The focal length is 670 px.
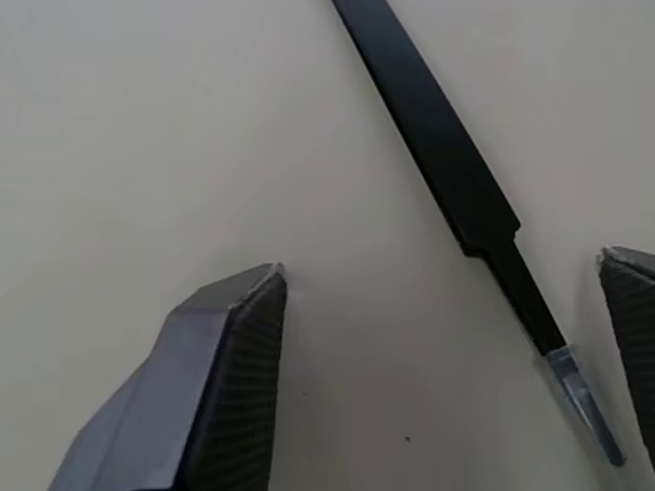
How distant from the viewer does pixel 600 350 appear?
0.096 meters

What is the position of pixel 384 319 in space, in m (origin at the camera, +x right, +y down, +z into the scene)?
(0.009, 0.011, 0.101)

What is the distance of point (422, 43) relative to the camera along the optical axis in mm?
123

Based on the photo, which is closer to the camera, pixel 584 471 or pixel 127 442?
pixel 127 442

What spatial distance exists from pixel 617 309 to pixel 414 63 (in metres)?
0.058

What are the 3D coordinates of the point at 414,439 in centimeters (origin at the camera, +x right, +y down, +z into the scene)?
(1.2, 2.7, 9.3)

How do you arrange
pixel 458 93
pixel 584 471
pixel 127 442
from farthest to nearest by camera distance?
pixel 458 93
pixel 584 471
pixel 127 442

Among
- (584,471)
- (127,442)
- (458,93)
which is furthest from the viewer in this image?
(458,93)

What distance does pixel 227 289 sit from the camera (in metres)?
0.082

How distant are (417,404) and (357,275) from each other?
22 mm

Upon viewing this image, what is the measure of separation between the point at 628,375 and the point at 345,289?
4.3cm

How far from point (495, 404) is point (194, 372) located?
0.048 m

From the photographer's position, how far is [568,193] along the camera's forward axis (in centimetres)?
10.8

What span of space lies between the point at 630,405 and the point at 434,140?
5.1 cm

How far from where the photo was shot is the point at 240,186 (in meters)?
0.111

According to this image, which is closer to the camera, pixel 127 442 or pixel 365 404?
pixel 127 442

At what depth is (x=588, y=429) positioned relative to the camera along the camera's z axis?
9.2 cm

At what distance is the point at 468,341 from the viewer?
3.90 inches

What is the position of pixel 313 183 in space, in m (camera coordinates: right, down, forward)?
(-0.002, -0.011, 0.112)

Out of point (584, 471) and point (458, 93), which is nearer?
point (584, 471)

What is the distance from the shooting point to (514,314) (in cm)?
10.0

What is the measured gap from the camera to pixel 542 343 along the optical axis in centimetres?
9.7
